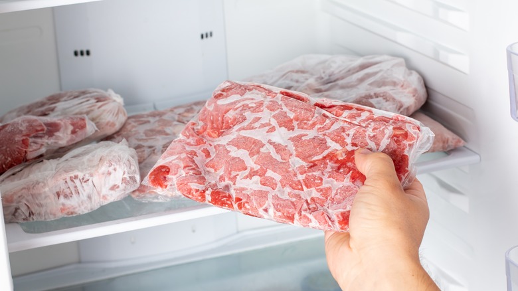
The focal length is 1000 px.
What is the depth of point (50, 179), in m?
0.974
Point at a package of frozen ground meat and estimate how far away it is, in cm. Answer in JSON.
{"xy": [284, 155], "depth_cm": 94.3}
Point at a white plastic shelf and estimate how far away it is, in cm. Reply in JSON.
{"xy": [161, 213], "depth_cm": 97.8}
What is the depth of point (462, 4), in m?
1.017
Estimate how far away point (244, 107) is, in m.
0.995
